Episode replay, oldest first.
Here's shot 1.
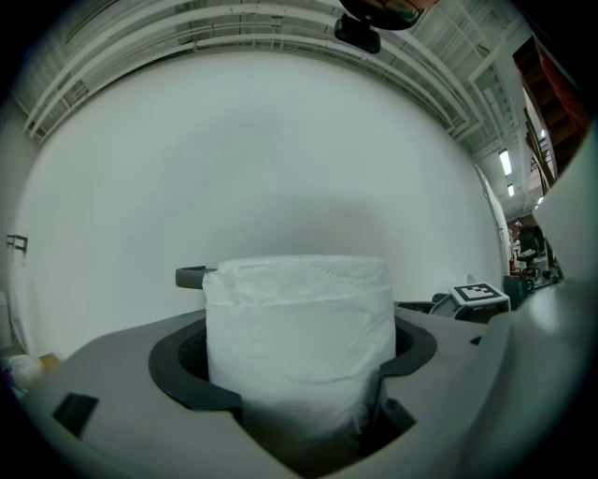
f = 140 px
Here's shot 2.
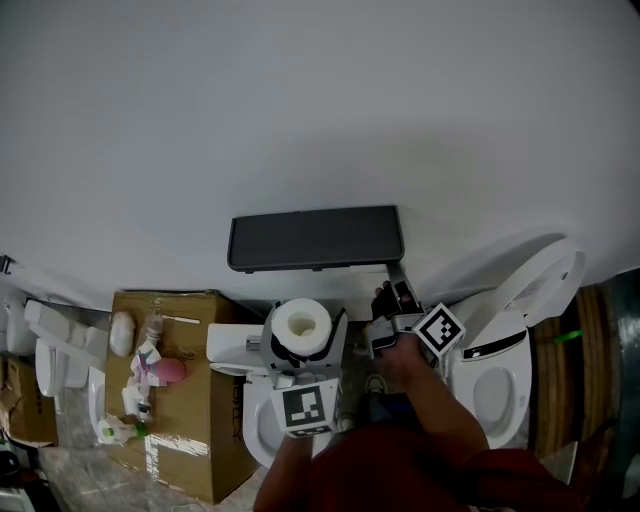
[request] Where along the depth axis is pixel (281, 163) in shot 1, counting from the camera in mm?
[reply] 341 mm
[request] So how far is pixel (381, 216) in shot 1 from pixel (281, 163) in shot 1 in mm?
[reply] 305 mm
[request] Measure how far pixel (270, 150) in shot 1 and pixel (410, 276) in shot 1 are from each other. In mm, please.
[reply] 531 mm
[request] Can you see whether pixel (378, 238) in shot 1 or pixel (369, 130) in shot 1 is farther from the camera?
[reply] pixel (369, 130) in shot 1
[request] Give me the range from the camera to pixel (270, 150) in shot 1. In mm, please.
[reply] 345 mm
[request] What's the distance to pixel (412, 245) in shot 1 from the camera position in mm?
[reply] 362 mm
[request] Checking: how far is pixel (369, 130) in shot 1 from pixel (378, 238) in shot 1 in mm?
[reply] 451 mm
